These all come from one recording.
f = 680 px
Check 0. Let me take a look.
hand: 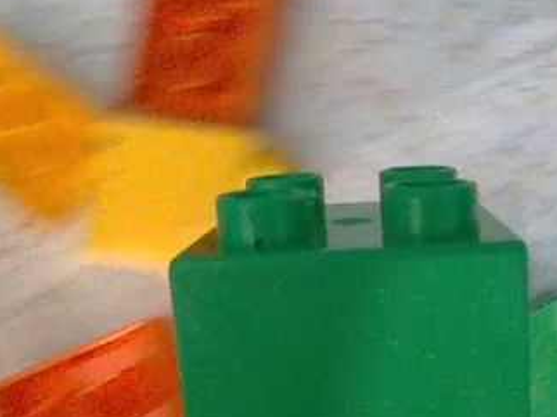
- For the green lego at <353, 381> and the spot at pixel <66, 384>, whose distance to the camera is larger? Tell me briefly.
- The spot at pixel <66, 384> is farther.
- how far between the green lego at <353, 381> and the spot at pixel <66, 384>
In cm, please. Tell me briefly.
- Looks like 13 cm.
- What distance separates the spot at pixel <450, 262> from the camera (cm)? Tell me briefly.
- Close to 6 cm.
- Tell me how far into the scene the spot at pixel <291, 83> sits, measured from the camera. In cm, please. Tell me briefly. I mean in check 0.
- Around 18 cm.
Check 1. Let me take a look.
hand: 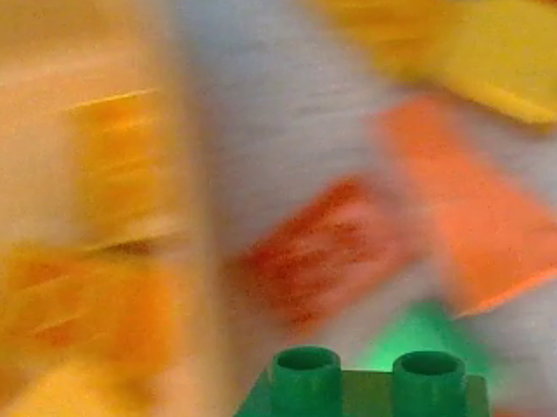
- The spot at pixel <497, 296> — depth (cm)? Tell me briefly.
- Close to 18 cm.
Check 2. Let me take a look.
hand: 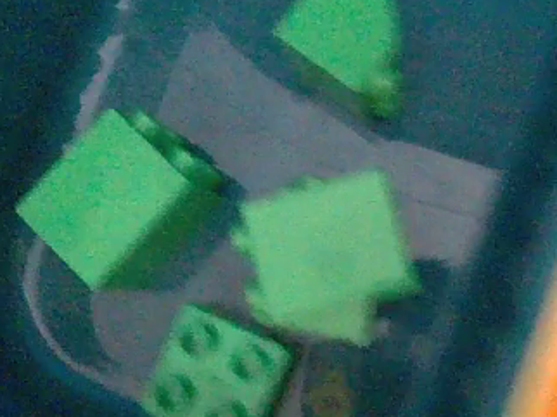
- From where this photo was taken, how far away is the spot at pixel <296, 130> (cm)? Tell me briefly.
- Approximately 21 cm.
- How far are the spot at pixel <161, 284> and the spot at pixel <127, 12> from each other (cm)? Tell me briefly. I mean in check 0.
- Around 8 cm, point to point.
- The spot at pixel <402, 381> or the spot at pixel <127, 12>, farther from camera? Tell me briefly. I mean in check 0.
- The spot at pixel <127, 12> is further away.
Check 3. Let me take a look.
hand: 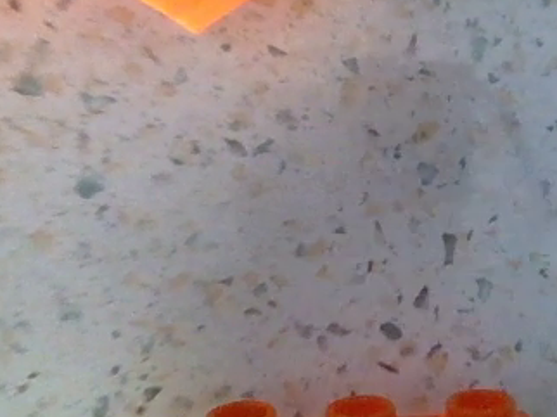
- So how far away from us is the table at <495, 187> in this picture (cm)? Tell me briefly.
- Close to 10 cm.
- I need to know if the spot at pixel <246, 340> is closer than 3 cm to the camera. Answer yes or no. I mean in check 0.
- no
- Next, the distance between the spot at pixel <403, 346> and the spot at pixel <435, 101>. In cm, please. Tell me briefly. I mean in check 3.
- Estimated: 4 cm.
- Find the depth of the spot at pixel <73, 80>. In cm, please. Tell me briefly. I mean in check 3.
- The spot at pixel <73, 80> sits about 10 cm away.
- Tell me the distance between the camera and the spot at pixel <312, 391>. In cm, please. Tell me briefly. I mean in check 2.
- 19 cm from the camera.
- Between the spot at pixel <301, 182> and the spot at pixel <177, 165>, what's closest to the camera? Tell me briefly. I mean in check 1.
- The spot at pixel <177, 165> is the nearer one.
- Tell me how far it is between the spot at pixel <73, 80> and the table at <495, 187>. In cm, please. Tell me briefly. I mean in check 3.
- I'd say 6 cm.
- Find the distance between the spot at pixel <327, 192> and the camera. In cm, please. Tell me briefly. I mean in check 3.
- About 10 cm from the camera.
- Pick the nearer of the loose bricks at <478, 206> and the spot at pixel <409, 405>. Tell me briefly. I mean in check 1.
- The spot at pixel <409, 405>.
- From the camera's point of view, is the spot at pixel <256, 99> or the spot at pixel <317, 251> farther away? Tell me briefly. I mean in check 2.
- The spot at pixel <256, 99>, I'd say.
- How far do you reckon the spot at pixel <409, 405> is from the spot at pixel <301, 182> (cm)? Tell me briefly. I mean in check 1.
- Estimated: 16 cm.
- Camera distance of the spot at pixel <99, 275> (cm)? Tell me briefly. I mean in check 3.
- 11 cm from the camera.
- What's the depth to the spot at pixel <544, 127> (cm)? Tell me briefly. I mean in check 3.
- 10 cm, roughly.
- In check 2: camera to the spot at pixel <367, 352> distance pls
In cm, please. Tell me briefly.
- The spot at pixel <367, 352> sits about 19 cm away.
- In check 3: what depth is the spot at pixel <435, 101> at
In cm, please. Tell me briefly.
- 10 cm from the camera.
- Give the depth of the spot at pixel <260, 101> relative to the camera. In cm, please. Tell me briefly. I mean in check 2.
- Estimated at 21 cm.
